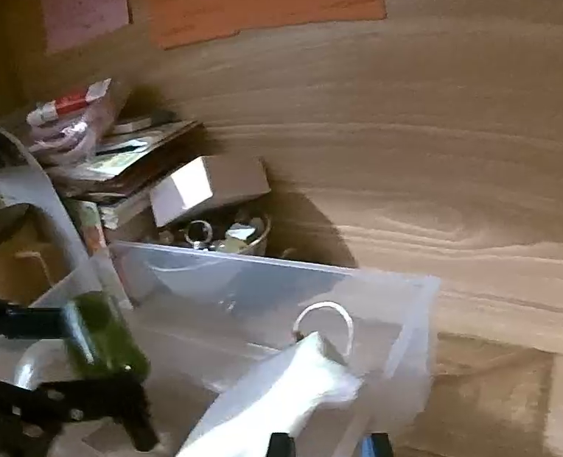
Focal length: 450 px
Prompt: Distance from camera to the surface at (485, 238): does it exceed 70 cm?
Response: no

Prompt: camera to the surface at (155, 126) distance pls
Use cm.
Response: 40.4 cm

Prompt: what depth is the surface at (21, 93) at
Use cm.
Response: 52.1 cm

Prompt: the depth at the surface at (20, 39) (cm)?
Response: 48.3 cm

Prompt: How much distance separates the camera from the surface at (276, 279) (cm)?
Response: 28.1 cm

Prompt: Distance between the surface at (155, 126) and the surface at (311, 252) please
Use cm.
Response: 18.5 cm

